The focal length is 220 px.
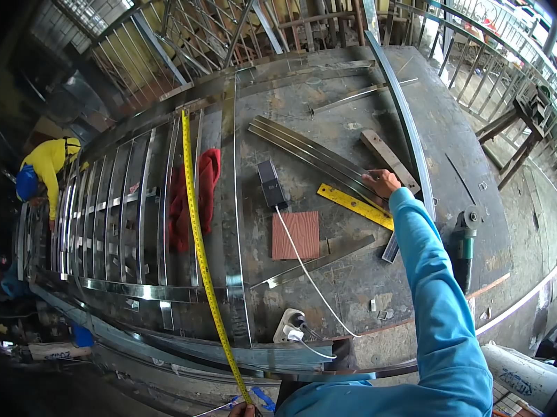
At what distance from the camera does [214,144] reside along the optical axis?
32.23 inches

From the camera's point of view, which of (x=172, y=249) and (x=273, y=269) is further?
(x=172, y=249)

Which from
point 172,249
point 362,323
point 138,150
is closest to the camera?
point 362,323

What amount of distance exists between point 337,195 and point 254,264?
33.4 cm

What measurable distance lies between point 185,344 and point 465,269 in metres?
0.891

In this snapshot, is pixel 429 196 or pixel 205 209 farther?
pixel 205 209

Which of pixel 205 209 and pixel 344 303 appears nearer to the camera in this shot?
pixel 344 303

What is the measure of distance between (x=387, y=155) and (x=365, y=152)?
0.087 meters

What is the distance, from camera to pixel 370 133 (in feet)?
2.118

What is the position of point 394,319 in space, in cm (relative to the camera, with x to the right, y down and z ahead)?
(34.4, 33.2, 50.6)

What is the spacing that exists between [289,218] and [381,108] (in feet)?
1.855

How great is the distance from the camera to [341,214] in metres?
0.632

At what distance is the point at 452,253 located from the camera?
19.97 inches

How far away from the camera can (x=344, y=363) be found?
0.524 metres

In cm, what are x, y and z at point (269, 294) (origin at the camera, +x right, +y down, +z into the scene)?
(-2.7, 26.0, 61.0)

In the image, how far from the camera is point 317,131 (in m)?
0.724

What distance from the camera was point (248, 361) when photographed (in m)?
0.477

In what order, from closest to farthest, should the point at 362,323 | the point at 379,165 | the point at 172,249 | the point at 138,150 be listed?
the point at 362,323 < the point at 379,165 < the point at 172,249 < the point at 138,150

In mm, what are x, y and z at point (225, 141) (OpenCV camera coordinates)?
(-170, -214, 652)

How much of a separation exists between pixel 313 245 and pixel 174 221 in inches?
19.57

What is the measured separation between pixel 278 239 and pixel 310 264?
124mm

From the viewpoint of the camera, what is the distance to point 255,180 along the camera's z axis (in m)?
0.738

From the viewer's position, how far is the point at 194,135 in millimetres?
708
